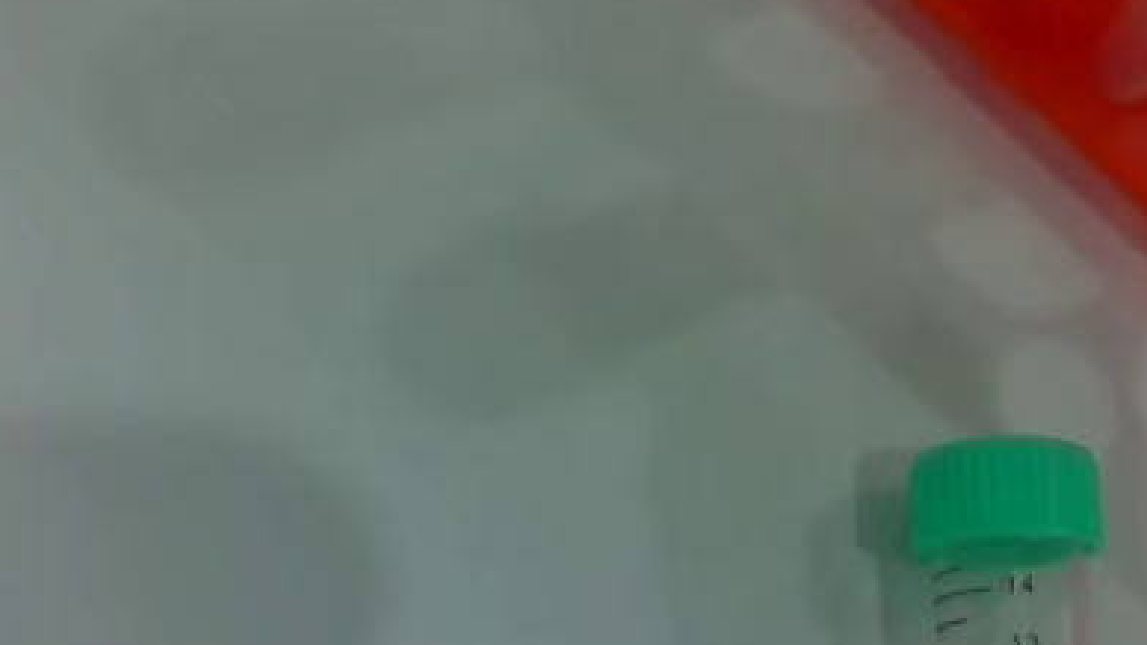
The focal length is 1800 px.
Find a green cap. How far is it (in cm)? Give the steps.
Location: (1006, 501)
Endpoints: (911, 502), (1098, 502)
Apparent size = 1098 - 911 = 187 px
Real size: about 1.9 cm
Distance from the camera = focal length * real size / apparent size = 1800 * 1.9 / 187 = 18.3 cm
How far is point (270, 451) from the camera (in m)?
0.186
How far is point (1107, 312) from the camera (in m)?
0.220
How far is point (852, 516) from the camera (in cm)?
20.3
